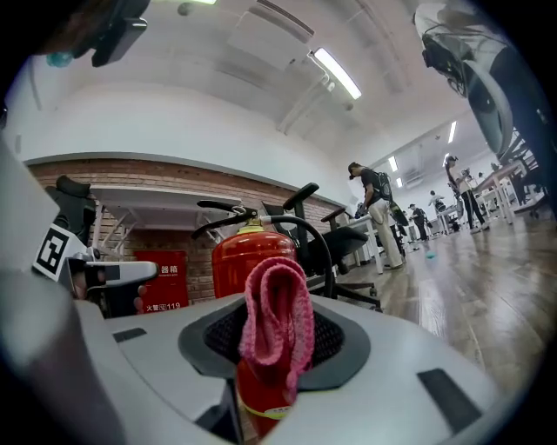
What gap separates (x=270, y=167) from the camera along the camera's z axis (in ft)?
5.40

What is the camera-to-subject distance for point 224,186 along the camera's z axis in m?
1.31

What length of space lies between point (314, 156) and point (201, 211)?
2661mm

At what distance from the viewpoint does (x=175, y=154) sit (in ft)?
3.26

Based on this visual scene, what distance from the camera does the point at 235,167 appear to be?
1333mm

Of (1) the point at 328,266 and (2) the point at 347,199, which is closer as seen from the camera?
(1) the point at 328,266

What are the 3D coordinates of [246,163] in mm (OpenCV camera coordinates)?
(-350, -746, 1437)

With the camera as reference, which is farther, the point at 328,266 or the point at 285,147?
the point at 285,147

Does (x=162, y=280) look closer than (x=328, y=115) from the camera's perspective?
Yes

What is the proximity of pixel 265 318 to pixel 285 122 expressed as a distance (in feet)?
8.84

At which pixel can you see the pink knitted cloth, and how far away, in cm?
[277, 322], 8.6 cm

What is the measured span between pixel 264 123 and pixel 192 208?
2166mm

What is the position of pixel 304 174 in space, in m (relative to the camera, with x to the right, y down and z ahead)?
(0.453, -0.873, 2.050)

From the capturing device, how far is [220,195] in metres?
1.26

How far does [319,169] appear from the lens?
2.46m

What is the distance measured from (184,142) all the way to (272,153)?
1.17 m

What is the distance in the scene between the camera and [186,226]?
0.86 m

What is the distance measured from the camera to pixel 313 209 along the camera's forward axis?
6.777ft
